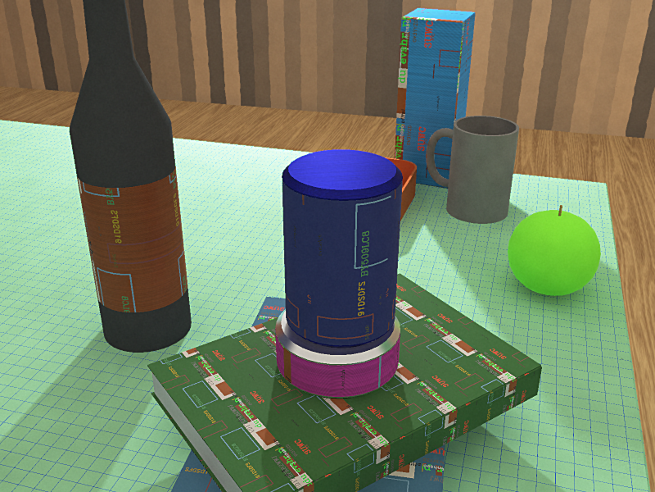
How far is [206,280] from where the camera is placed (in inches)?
28.11

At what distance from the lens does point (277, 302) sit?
62.5 cm

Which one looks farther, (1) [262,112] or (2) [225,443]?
(1) [262,112]

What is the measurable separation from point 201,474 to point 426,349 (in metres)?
0.18

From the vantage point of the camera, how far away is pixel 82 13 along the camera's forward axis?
330.5 cm

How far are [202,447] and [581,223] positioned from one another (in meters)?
0.40

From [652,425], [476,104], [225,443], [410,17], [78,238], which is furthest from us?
[476,104]

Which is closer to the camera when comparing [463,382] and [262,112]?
[463,382]

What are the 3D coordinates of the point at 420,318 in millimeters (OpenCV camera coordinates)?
(72, 56, 558)

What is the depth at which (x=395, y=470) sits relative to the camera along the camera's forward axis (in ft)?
1.49

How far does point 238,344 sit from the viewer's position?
0.53 metres

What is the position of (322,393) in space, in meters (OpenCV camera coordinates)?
(-0.003, 0.095, 0.468)

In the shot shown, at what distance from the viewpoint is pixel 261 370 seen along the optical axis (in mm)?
501

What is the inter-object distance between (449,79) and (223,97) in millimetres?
2584

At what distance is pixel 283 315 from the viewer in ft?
1.63

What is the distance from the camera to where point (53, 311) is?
665 millimetres

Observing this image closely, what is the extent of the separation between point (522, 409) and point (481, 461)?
67mm

